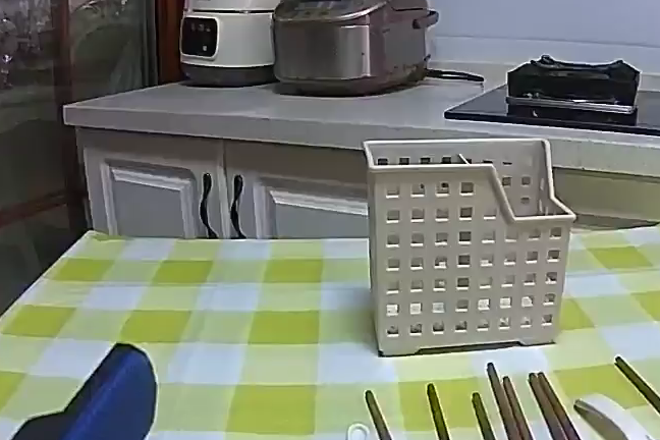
The basket — how wide is it in reality, in cm?
14.6 cm.
